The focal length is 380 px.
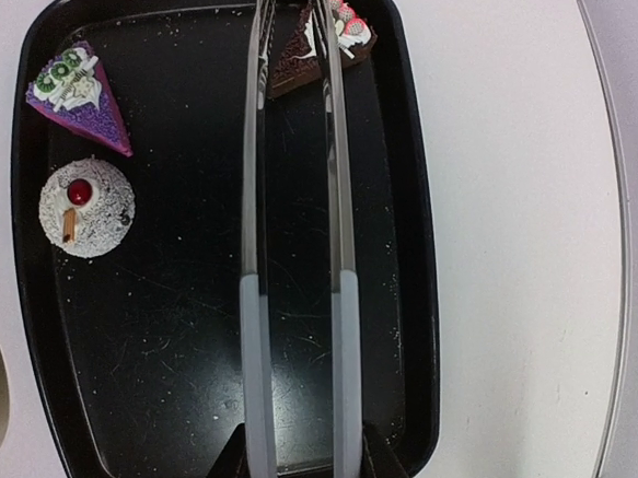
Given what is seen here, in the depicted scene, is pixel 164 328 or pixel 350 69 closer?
pixel 164 328

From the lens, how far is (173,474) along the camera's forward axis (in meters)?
0.200

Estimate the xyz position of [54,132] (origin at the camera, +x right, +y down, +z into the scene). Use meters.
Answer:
(-0.161, -0.066, 0.185)

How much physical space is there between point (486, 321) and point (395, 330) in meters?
0.074

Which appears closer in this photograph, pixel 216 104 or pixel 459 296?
pixel 216 104

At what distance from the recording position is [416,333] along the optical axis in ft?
0.748

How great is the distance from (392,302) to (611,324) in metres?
0.249

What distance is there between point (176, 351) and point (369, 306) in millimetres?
120

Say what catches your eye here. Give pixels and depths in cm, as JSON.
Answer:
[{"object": "white round cake", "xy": [87, 207], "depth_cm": 16.3}, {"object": "purple slice", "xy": [77, 95], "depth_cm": 15.6}, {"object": "chocolate slice", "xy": [298, 69], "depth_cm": 19.9}]

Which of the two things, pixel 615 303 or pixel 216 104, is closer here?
pixel 216 104

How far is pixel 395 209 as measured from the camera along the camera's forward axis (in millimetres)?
232

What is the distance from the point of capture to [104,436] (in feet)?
0.626

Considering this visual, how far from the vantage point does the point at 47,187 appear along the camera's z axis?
0.530 ft

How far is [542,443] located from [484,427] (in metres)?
0.086

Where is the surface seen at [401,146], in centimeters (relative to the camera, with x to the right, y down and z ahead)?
(5.0, -5.7, 22.2)

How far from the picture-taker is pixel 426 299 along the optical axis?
21.8 cm

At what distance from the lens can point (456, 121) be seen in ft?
0.806

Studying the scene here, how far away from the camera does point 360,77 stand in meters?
0.230
